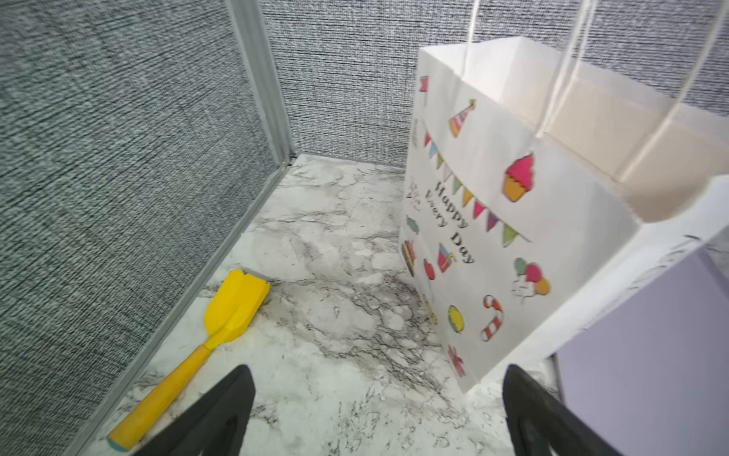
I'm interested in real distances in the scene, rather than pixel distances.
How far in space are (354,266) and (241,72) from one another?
41.8 cm

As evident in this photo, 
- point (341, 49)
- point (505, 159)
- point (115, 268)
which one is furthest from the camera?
point (341, 49)

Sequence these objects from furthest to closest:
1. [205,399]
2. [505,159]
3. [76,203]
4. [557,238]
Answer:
[76,203] > [505,159] > [557,238] > [205,399]

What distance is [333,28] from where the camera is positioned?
0.46 metres

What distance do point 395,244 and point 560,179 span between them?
1.046 feet

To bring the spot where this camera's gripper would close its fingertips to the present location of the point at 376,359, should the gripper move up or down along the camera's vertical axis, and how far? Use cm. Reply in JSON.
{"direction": "down", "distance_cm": 9.7}

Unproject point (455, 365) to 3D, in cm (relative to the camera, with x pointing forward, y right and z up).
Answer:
(29.6, 9.4, -14.4)

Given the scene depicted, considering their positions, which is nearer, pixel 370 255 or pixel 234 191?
pixel 370 255

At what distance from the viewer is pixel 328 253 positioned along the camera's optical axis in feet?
1.39

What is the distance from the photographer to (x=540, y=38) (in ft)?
1.35

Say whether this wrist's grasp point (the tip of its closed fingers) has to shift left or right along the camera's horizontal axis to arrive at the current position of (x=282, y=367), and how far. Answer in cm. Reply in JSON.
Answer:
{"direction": "left", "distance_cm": 11.4}

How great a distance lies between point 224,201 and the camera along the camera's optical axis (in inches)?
19.63

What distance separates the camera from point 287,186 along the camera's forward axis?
0.54 meters

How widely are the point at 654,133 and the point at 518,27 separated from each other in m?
0.35

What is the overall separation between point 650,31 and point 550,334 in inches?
19.21

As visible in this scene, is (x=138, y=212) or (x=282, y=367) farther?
(x=138, y=212)

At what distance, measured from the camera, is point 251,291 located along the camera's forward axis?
358 mm

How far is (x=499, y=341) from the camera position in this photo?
199mm

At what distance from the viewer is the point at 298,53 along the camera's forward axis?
50.1 cm

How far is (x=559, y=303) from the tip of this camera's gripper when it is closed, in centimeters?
11.2

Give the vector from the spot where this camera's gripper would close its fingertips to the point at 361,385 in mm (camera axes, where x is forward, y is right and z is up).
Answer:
(207, -16, -118)

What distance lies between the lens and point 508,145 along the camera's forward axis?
15.3cm

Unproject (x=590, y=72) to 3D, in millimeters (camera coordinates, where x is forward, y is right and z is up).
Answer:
(201, 170, 120)

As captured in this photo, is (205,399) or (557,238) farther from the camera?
(557,238)

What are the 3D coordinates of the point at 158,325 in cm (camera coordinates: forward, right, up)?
(40.1, -34.4, -13.6)

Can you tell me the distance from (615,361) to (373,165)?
0.50m

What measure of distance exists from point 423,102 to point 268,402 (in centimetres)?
34.4
